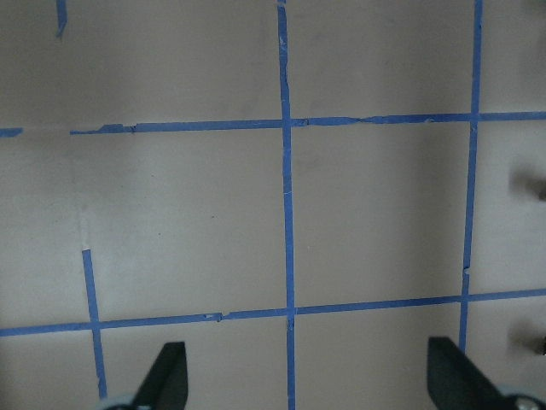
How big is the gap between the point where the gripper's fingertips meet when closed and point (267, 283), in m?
0.350

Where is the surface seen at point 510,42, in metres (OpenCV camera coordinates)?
(0.289, -0.200, 0.484)

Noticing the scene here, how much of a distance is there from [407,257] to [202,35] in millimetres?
372

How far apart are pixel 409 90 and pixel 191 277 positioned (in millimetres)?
353

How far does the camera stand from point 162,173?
472 millimetres

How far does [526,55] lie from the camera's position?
489 millimetres

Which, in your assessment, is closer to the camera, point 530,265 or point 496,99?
point 496,99

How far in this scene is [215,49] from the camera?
1.491 feet

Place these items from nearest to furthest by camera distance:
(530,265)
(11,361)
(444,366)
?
(444,366)
(11,361)
(530,265)

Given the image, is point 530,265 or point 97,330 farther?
point 530,265

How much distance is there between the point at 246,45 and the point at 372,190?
0.230 meters

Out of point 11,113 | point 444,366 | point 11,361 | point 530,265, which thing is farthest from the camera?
point 530,265

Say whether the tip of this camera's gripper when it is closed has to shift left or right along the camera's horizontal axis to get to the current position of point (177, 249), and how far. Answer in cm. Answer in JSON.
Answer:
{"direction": "left", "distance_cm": 13.1}

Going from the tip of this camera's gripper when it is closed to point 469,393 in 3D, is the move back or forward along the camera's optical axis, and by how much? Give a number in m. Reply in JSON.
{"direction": "back", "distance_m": 0.047}

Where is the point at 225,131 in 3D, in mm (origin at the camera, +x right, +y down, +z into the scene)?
(-58, -87, 471)

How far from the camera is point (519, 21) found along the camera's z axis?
1.579 ft

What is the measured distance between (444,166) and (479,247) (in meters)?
0.121

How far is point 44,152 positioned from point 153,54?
0.552 ft

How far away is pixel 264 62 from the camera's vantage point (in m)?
0.462

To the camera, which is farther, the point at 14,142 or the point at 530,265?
the point at 530,265

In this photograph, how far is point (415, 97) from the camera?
1.592 ft

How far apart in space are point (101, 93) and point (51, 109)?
6.0 centimetres

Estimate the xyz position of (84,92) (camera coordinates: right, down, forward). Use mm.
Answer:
(-216, -127, 449)

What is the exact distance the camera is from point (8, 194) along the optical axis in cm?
45.9

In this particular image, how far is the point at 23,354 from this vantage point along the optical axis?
1.614 ft

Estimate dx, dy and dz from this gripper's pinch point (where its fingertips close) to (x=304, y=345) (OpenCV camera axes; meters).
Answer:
(0.028, 0.128, 0.366)

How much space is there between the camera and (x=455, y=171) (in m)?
0.506
